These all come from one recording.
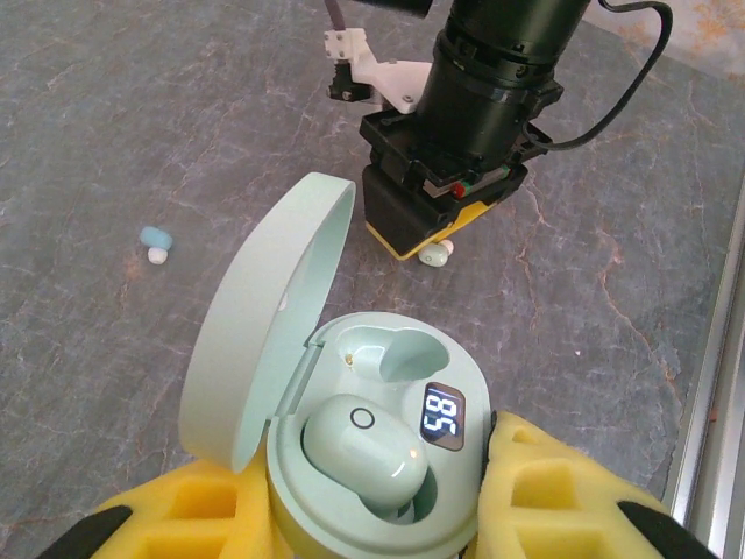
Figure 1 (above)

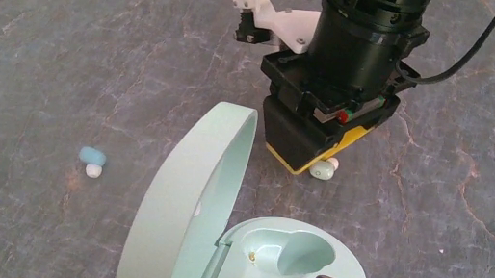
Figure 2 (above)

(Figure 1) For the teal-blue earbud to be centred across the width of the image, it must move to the right.
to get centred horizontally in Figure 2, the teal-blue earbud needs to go right.
